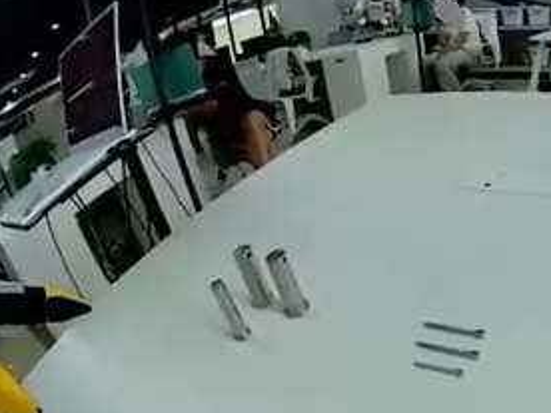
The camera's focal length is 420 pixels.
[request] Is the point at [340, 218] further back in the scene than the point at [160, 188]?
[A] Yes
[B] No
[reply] [B]
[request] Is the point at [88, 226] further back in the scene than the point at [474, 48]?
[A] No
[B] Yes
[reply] [A]
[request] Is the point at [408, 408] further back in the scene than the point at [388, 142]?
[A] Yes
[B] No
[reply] [B]
